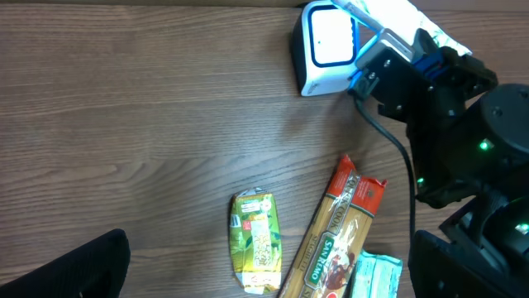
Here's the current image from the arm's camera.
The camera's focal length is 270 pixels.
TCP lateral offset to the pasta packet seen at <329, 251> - right 9.0 cm
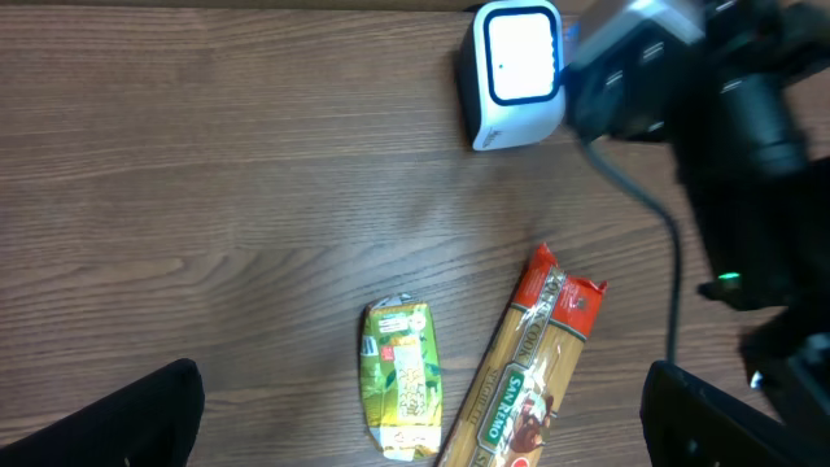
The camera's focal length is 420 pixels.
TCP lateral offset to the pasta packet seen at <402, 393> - left 1.3 cm
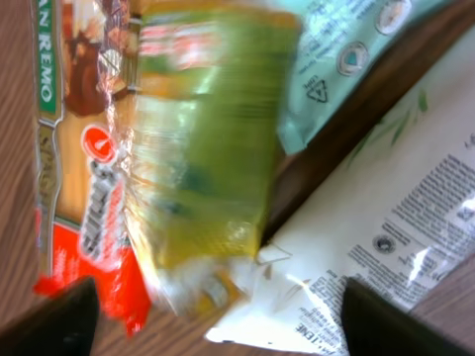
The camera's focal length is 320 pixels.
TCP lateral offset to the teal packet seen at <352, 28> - right 5.5 cm
